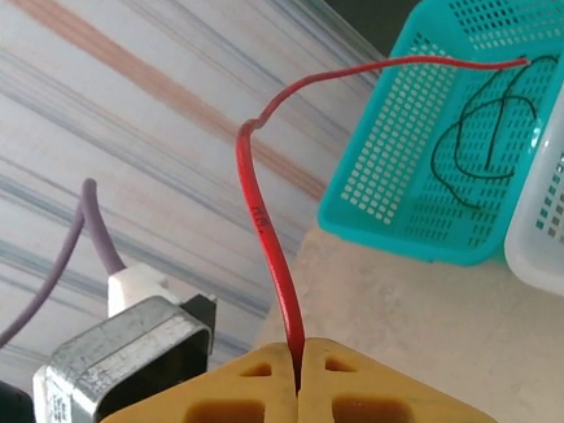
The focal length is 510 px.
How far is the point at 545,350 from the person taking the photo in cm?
44.9

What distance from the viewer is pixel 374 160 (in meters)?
0.647

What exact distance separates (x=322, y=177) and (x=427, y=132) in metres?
0.262

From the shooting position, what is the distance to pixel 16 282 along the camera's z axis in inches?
26.91

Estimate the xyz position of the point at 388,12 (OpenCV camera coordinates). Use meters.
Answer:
(0.568, -1.063, 2.650)

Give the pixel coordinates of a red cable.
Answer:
(266, 218)

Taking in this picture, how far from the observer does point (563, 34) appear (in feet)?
1.869

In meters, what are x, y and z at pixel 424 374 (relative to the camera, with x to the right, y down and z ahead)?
(0.149, 0.169, 0.536)

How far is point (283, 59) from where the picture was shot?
0.834 metres

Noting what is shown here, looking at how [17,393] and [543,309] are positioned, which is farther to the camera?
[543,309]

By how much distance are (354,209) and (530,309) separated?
23.5 cm

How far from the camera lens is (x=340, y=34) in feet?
2.794

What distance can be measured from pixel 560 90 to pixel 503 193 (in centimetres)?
15.2

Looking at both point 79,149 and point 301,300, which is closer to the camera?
point 79,149

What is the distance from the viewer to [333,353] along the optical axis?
0.285ft

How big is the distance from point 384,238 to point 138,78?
0.432 m

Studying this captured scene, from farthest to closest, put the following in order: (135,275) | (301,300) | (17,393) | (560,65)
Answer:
(301,300) → (560,65) → (17,393) → (135,275)

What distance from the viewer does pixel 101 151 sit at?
0.715m
